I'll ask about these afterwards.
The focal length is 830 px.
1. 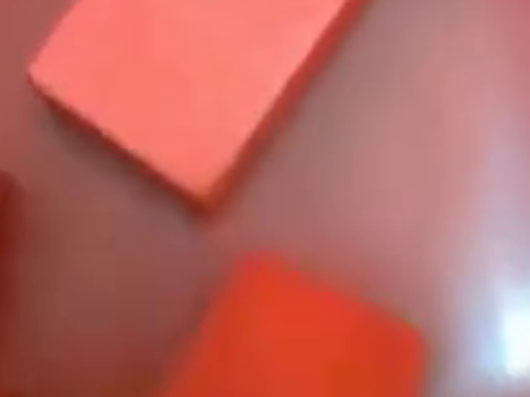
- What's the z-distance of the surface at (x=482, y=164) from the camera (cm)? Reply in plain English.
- 13.4 centimetres, roughly.
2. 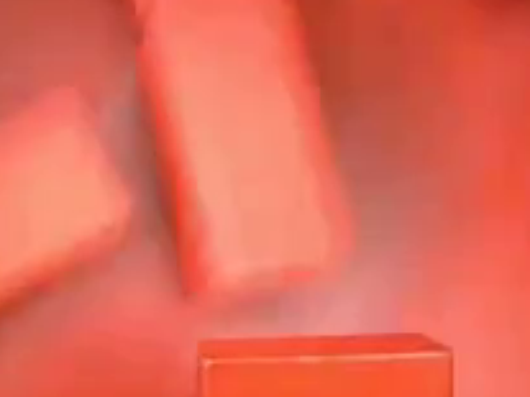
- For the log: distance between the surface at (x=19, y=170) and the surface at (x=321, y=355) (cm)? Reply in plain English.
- I get 11.4 centimetres.
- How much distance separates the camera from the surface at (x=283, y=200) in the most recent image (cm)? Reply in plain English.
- Maybe 18.5 centimetres.
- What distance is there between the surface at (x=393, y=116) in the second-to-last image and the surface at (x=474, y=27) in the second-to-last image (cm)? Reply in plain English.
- Around 1.9 centimetres, point to point.
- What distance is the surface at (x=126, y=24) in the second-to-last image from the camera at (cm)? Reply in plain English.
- The depth is 12.0 centimetres.
